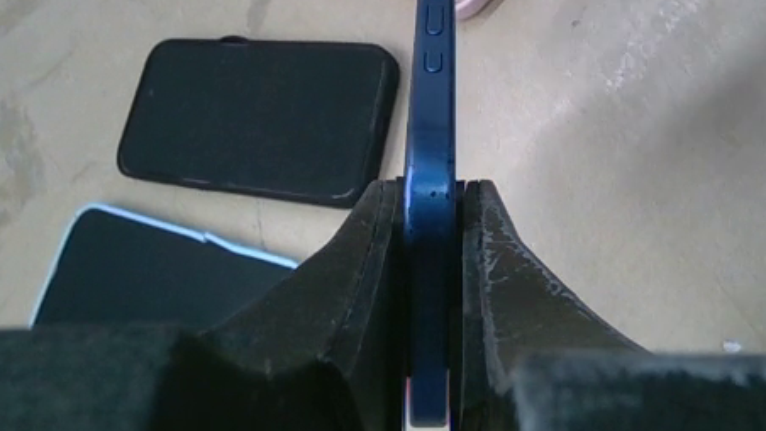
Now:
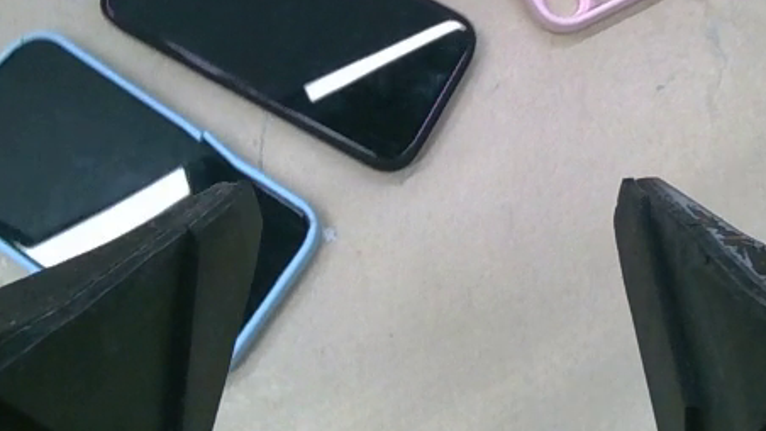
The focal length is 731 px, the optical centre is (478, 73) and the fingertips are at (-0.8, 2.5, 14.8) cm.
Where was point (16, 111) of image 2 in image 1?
[83, 272]
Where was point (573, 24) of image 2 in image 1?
[469, 4]
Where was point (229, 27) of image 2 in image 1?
[205, 141]
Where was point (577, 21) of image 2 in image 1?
[470, 0]
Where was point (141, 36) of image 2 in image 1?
[152, 177]
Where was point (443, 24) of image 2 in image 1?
[363, 60]
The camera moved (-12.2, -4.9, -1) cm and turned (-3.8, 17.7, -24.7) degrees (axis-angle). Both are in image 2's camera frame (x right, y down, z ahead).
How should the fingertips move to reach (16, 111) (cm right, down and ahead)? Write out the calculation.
In image 1: (83, 272)
Lens distortion: small
Corrected for the turn = (83, 272) rotated by (3.8, -17.7, 24.7) degrees = (-325, -18)
Shift in x = -325 - 16 = -341 px
Pixels from centre = -325 - 478 = -803 px
Depth = (focal length · move right - pixels from centre · move ahead) / shift = (731 · (-12.2) - (-803) · (-1)) / (-341) = (-8918.2 - 803) / (-341) = -9721.2 / (-341) = 28.5 cm
Right of the camera ≈ -18.3 cm
Down from the camera ≈ 1.5 cm
From the fingertips = (right, down, depth) - fingertips = (-18.3, 1.5, 28.5) - (-0.8, 2.5, 14.8) = (-17.5, -1.0, 13.7) cm
Between the fingers? no
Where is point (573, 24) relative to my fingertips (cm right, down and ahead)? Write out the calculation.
In image 1: (469, 4)
Lens distortion: small
Corrected for the turn = (469, 4) rotated by (3.8, -17.7, 24.7) degrees = (284, -96)
Shift in x = 284 - 573 = -289 px
Pixels from centre = 284 - 478 = -194 px
Depth = (focal length · move right - pixels from centre · move ahead) / shift = (731 · (-12.2) - (-194) · (-1)) / (-289) = (-8918.2 - 194) / (-289) = -9112.2 / (-289) = 31.5 cm
Right of the camera = (x - centre x) · depth / focal length = (573 - 478) · 31.5 / 731 = 4.1 cm
Down from the camera = (y - centre y) · depth / focal length = (24 - 73) · 31.5 / 731 = -2.1 cm
From the fingertips = (right, down, depth) - fingertips = (4.1, -2.1, 31.5) - (-0.8, 2.5, 14.8) = (4.9, -4.6, 16.7) cm
Between the fingers? no
